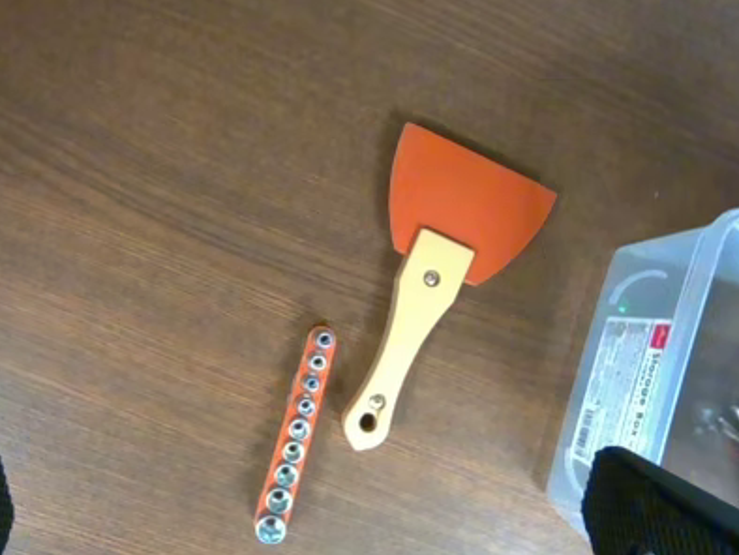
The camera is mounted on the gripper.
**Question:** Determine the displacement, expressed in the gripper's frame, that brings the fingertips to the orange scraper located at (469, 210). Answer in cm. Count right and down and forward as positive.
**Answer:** (+9.7, +5.3, +25.9)

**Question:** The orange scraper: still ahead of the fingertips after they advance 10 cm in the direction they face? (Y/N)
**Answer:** Y

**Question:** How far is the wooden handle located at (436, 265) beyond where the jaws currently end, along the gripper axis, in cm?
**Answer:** 24.1

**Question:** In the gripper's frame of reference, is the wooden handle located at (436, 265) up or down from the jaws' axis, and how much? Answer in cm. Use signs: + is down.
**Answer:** +7.9

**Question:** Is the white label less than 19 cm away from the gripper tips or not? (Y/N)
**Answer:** N

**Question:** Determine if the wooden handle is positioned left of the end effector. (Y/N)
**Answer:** N

